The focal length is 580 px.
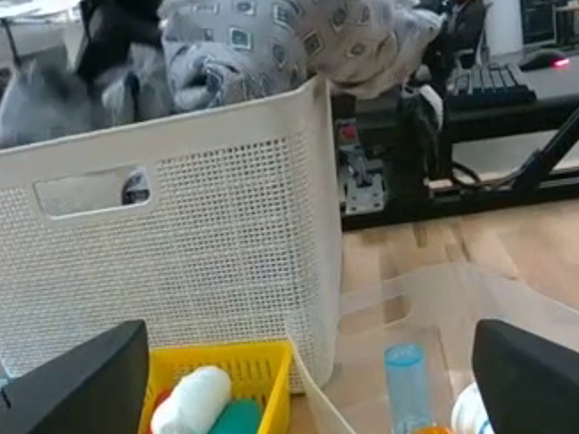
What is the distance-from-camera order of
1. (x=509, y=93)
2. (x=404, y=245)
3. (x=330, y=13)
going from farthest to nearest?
(x=509, y=93), (x=404, y=245), (x=330, y=13)

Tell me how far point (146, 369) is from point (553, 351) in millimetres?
69

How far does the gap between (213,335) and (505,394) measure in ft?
1.072

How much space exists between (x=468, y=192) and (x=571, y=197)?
12.0 centimetres

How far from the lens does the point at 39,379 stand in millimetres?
76

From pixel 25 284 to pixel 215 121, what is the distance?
0.191 metres

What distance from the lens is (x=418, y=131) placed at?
721mm

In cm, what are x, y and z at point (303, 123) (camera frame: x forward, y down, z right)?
(35.6, -5.7, 0.8)

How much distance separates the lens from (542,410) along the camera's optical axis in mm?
85

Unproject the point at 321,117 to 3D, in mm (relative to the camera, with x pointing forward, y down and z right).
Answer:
(433, -74, 23)

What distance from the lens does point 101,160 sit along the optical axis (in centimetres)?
36.6

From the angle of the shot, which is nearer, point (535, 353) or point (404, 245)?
point (535, 353)

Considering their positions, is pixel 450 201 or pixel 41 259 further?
pixel 450 201

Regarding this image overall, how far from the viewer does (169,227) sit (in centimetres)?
38.0

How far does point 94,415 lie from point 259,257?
0.993 ft

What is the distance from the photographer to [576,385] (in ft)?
0.257

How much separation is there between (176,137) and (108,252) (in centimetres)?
9.8

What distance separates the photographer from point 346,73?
46.7 cm

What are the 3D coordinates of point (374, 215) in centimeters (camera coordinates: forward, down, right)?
(75.4, -0.2, 10.9)

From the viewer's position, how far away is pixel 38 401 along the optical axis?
0.227 feet

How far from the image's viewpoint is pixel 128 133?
0.359 meters

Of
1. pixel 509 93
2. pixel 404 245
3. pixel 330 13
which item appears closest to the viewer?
pixel 330 13

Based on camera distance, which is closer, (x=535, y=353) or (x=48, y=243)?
(x=535, y=353)
